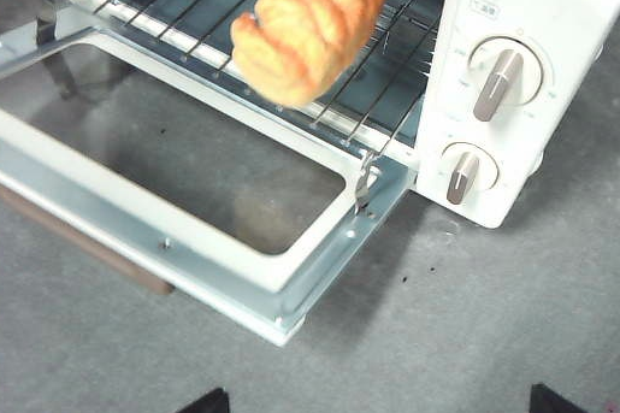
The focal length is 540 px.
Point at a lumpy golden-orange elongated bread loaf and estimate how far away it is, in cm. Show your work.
Position in the image: (303, 34)
Opposite edges: (234, 46), (360, 46)
Apparent size = 360 - 234 = 126 px
True size ~ 7.5 cm
Depth = focal length * true size / apparent size = 540 * 7.5 / 126 = 32.1 cm
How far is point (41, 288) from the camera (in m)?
0.356
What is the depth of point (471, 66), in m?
0.267
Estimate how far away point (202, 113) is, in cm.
42.7
